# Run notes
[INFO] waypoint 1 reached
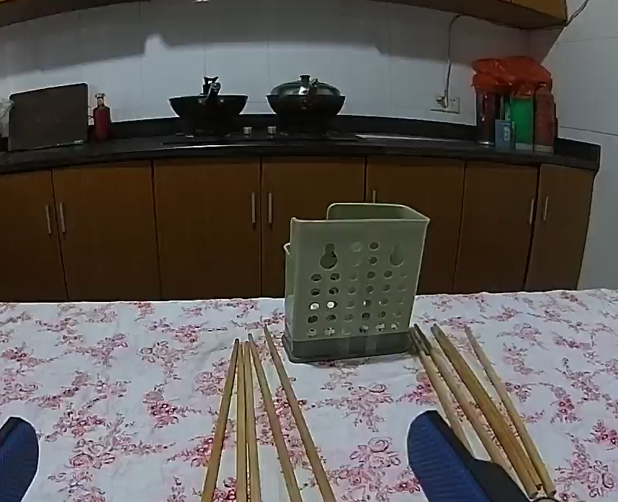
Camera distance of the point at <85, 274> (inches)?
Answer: It's roughly 59.0 in from the lens.
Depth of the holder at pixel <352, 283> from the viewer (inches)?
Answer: About 16.2 in.
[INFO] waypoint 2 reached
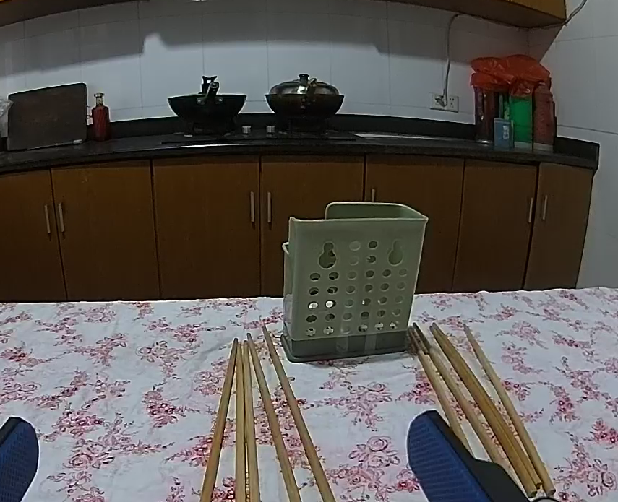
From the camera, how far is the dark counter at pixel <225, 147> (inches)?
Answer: I'd estimate 57.7 in.
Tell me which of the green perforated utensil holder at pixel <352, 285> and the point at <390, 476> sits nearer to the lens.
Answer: The nearer one is the point at <390, 476>.
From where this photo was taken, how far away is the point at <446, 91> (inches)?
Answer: Somewhere near 83.1 in.
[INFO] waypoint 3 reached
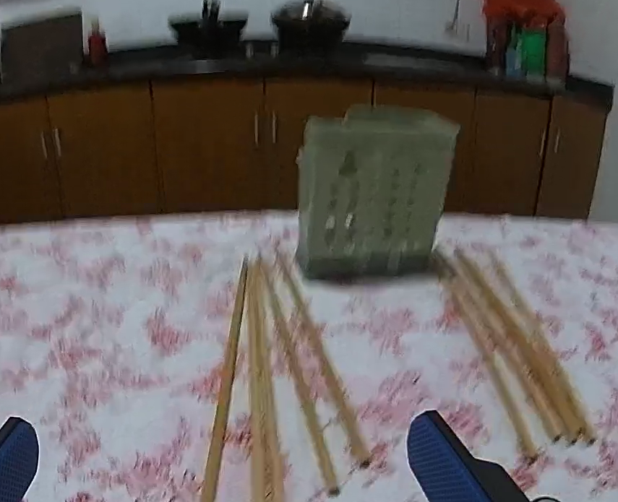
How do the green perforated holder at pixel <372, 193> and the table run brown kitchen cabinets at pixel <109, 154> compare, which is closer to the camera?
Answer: The green perforated holder is in front.
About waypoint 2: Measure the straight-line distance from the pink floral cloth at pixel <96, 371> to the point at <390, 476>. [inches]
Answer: 11.0 in or so.
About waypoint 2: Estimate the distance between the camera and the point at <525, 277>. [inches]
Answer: About 72.0 in.
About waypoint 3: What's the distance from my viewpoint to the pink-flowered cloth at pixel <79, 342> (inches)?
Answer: Somewhere near 11.6 in.
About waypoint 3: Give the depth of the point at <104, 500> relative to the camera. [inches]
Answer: It's roughly 7.2 in from the lens.
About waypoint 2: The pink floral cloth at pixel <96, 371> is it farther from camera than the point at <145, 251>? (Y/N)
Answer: N
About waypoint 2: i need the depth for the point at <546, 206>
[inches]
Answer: 68.6 in.
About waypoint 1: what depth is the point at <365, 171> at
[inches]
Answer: I'd say 62.3 in.
